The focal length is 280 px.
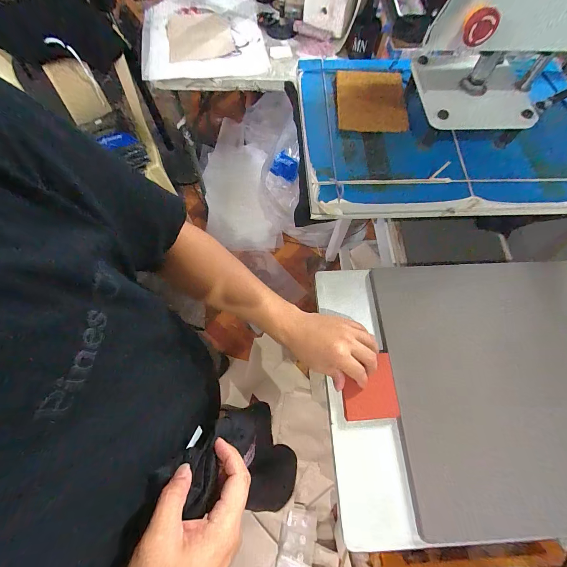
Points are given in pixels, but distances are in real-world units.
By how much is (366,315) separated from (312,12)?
1.157 metres

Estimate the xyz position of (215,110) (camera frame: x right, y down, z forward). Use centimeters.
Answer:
(-47.4, -121.1, 195.4)

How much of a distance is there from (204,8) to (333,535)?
2.092 meters

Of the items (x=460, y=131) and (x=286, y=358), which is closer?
(x=460, y=131)

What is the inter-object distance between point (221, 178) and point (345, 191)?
4.784 ft

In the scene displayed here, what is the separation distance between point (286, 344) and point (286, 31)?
4.059ft

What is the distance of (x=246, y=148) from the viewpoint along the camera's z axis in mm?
1820

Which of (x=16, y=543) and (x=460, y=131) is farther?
(x=460, y=131)

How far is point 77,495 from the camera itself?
234 millimetres

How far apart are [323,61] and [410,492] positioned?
0.847 meters

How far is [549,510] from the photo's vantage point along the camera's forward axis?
365 millimetres

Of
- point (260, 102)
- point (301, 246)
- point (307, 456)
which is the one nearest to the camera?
point (307, 456)

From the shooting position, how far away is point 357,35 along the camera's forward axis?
946mm

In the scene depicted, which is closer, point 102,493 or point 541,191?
point 102,493

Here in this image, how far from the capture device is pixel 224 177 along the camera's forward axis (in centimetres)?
176.1

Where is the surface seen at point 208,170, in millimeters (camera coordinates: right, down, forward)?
(-481, -719, 1788)

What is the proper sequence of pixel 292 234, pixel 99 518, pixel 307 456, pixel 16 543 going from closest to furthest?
pixel 16 543
pixel 99 518
pixel 307 456
pixel 292 234

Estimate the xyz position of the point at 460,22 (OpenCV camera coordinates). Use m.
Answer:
(0.229, -0.337, 0.362)

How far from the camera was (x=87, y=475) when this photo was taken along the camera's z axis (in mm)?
241

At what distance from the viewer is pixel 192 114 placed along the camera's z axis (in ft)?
5.751

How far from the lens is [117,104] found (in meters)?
1.218

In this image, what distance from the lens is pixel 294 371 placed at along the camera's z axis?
1.280 meters

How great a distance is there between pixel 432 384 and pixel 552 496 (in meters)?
0.183
